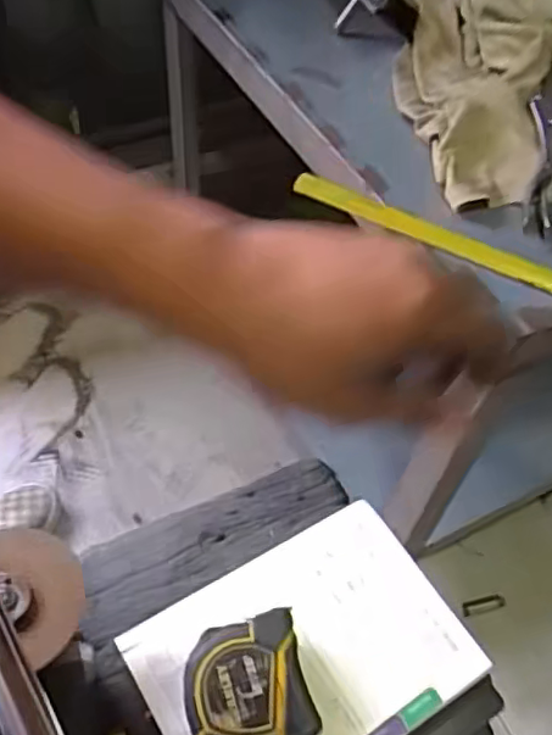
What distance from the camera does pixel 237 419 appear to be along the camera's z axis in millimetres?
1042

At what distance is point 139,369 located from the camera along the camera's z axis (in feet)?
3.62

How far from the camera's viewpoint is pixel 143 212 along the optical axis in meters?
0.29

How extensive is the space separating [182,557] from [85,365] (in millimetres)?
655

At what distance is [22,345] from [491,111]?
825 millimetres

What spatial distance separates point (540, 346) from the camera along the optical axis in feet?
1.66

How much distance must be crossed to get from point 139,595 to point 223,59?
506 millimetres

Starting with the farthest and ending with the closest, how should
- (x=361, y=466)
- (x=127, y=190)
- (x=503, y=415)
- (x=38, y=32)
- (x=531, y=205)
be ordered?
1. (x=38, y=32)
2. (x=361, y=466)
3. (x=503, y=415)
4. (x=531, y=205)
5. (x=127, y=190)

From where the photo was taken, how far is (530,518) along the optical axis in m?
0.97

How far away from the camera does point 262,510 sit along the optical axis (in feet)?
1.78

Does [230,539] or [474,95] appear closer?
[230,539]

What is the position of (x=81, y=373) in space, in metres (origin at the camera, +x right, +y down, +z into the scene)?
(-0.307, 0.010, 1.091)

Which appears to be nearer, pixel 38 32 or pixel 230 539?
pixel 230 539

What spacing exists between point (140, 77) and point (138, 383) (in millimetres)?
444

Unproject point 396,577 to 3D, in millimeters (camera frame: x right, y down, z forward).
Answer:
(86, 150, 490)

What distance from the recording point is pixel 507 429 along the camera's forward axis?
86.7 cm

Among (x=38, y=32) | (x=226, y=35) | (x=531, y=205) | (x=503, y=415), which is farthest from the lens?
(x=38, y=32)

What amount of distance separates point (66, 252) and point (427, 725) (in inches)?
14.53

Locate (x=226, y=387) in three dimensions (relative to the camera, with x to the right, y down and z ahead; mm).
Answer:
(-76, 30, 1055)

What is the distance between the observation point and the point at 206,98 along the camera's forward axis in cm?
112.3

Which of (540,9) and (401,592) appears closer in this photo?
(401,592)

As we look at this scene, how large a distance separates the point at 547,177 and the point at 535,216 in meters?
0.03

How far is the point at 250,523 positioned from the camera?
0.54 metres
